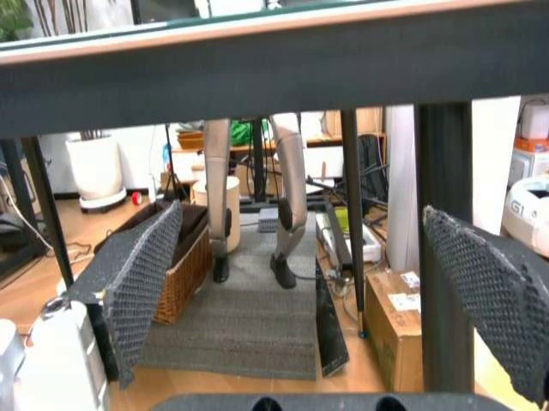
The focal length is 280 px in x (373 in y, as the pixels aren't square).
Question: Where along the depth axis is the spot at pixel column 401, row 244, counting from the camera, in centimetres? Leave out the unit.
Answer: 119.9

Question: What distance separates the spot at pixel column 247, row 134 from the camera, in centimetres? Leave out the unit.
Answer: 223.5

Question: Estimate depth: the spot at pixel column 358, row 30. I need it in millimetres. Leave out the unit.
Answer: 169

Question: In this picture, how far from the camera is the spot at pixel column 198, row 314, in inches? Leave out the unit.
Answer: 43.1

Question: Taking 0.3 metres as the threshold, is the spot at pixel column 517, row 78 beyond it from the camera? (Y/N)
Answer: N

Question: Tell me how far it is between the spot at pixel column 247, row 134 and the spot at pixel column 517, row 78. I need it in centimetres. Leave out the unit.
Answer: 212.6

